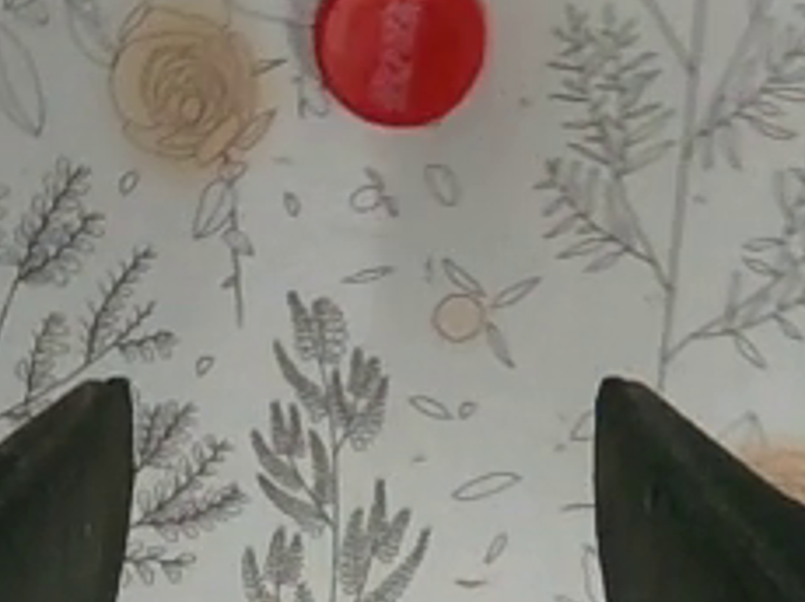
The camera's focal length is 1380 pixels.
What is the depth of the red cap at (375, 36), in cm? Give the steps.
Actual span ≈ 2.9 cm
Edges: (313, 36), (488, 36)
Apparent span = 488 - 313 = 175 px
Distance from the camera = focal length × actual span / apparent span = 1380 × 2.9 / 175 = 22.9 cm
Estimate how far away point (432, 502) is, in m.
0.27
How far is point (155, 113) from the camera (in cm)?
24.6
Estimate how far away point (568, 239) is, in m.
0.25
